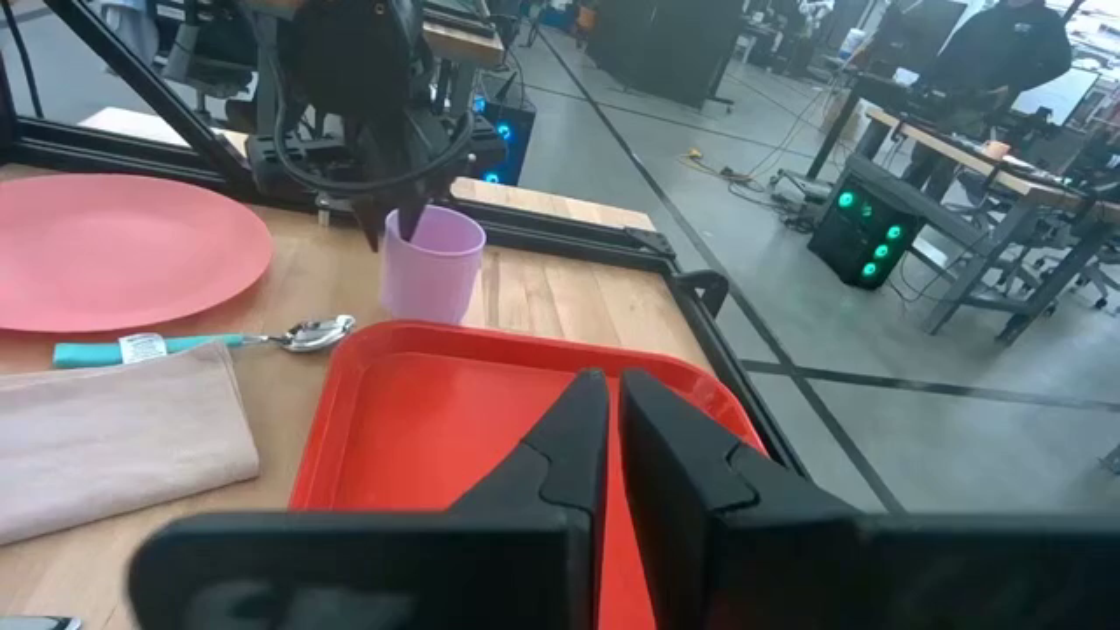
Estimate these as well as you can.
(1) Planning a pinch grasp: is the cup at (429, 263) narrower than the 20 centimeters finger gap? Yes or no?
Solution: yes
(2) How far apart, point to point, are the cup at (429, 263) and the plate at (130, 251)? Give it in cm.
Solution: That's roughly 27.2 centimeters.
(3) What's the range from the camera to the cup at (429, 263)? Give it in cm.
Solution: 47.0 centimeters from the camera.
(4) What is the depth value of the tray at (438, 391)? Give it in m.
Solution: I'd estimate 0.457 meters.
